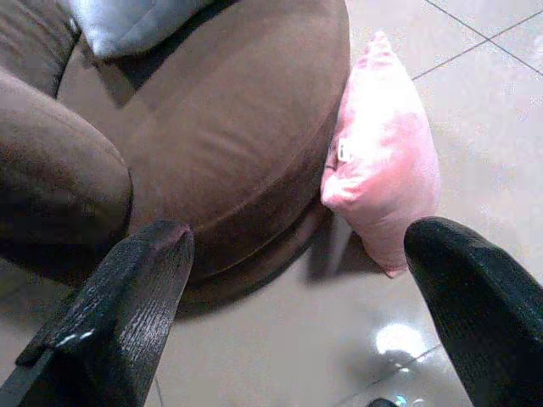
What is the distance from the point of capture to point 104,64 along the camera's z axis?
59.5cm

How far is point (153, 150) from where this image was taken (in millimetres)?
483

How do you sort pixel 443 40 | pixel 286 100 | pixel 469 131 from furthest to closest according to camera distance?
pixel 443 40, pixel 469 131, pixel 286 100

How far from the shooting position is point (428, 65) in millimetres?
961

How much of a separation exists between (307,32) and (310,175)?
0.720ft

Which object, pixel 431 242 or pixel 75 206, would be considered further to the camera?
pixel 75 206

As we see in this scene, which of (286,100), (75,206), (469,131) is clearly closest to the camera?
(75,206)

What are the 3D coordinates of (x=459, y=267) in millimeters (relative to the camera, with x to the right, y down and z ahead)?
(42, 15, 76)

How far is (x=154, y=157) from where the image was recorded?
478 millimetres

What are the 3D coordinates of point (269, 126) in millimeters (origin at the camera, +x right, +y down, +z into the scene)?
(-3, -99, 461)

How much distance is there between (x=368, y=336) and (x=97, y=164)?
54.8 centimetres

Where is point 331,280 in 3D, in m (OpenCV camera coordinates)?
(0.123, 0.163, 0.715)

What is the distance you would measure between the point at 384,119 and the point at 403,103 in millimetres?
47

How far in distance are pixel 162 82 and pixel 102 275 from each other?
0.52 metres

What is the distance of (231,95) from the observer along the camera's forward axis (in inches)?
18.99

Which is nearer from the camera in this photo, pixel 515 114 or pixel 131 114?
pixel 131 114

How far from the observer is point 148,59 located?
1.823 feet

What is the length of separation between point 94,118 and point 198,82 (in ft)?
0.62

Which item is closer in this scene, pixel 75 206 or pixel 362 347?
pixel 75 206

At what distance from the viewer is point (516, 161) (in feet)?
2.55

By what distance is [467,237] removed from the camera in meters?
0.08

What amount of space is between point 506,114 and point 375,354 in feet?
2.18

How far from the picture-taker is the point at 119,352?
6.2 centimetres
